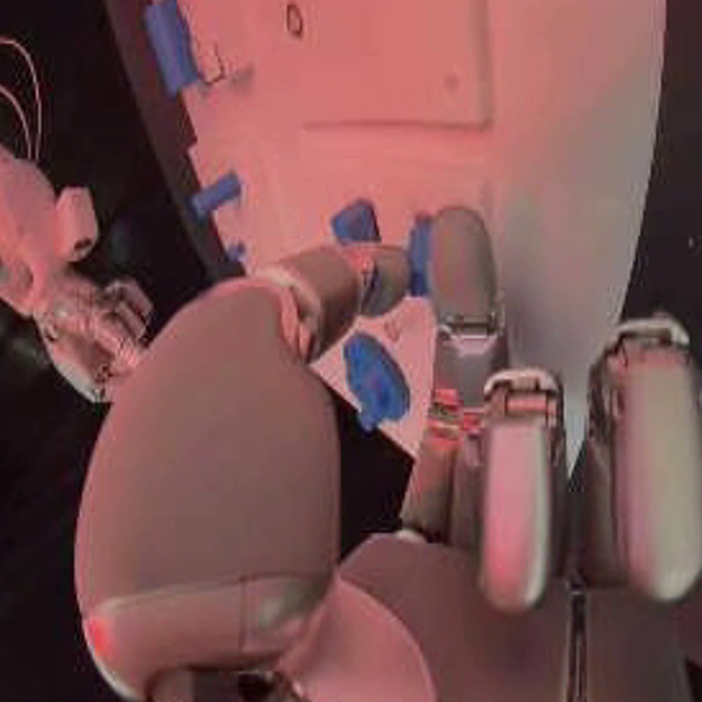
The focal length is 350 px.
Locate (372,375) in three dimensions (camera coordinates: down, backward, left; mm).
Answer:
(13, -230, -14)

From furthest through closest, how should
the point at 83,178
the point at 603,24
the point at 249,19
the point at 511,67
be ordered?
the point at 83,178, the point at 249,19, the point at 511,67, the point at 603,24

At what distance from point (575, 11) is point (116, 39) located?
735 mm

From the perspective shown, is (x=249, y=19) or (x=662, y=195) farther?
(x=249, y=19)

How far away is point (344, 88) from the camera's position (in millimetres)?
128

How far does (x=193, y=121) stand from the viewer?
0.31 m

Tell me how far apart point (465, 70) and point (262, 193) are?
7.49 inches

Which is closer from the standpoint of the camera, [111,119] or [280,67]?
[280,67]

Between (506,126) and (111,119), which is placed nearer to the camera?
(506,126)

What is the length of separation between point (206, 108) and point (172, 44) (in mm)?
64

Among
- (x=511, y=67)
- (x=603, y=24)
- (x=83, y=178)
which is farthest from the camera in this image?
(x=83, y=178)

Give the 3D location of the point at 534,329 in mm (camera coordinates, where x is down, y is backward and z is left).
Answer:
(-7, -123, -72)

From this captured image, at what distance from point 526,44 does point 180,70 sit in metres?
0.25

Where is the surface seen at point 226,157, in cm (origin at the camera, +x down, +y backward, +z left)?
(-13.0, -26.7, 10.8)

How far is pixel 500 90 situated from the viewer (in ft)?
0.29

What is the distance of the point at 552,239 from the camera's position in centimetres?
10.0

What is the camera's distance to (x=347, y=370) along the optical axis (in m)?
0.26

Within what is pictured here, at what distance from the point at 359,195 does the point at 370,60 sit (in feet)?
0.19

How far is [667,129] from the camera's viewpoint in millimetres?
56

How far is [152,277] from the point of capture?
668 millimetres

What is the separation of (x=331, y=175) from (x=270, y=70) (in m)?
0.06

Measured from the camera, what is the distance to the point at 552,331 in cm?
11.7

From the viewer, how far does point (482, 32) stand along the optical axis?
79 millimetres
